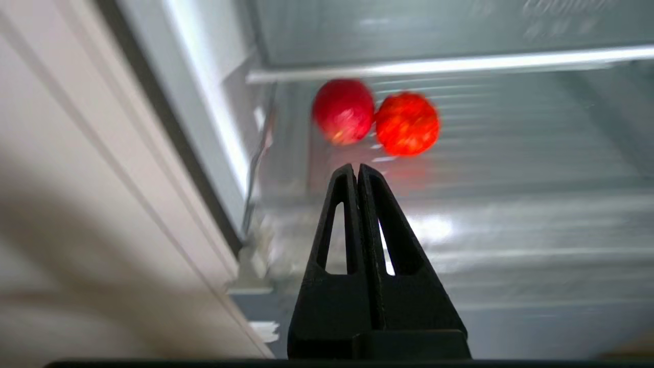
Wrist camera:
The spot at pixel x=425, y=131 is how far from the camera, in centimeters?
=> Approximately 36.6 centimeters.
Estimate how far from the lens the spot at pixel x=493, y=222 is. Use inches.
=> Looks like 14.7 inches.
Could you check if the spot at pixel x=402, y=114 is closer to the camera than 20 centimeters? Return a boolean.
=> false
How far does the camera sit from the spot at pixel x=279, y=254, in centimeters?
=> Close to 39.8 centimeters.
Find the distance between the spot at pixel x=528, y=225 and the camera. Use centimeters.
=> It's roughly 36.8 centimeters from the lens.
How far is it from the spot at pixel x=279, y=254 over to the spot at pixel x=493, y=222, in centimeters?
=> 25.0 centimeters
